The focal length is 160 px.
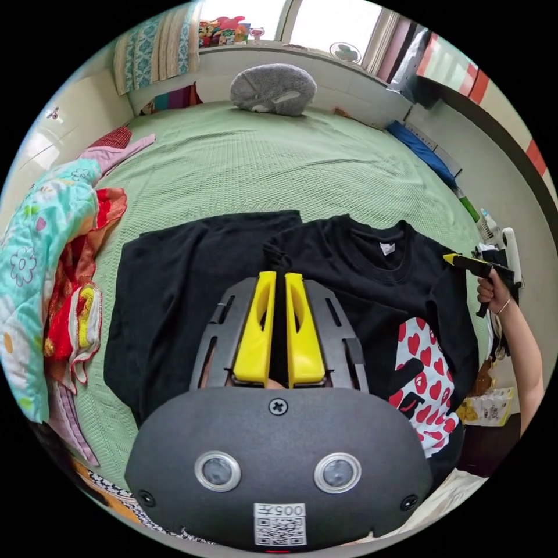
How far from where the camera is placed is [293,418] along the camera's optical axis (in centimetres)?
4.3

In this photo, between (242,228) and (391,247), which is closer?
(242,228)

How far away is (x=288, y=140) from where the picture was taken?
426 millimetres

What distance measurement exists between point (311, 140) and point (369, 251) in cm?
51.1

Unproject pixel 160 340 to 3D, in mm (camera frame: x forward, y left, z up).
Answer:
(150, 140, -66)

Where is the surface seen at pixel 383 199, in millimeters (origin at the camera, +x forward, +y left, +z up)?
(362, -278, 226)

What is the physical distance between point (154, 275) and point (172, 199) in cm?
19.6

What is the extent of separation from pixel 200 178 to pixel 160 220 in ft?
0.45

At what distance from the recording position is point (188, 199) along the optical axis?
0.908 ft

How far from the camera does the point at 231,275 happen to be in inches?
8.18

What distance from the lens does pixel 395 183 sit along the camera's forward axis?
16.77 inches

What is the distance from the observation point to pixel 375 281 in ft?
0.82

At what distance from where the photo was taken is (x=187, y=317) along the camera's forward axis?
180 millimetres

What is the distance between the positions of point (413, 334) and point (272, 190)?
15.40 inches

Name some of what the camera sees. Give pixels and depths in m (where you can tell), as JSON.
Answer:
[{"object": "green bedspread", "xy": [261, 163], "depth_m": 0.337}, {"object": "flat black panel", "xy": [174, 303], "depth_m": 0.171}, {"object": "black short sleeve shirt", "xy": [372, 290], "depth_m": 0.234}, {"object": "grey plush cushion", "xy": [273, 87]}]

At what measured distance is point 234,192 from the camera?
0.942 ft

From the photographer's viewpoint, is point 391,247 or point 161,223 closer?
point 161,223
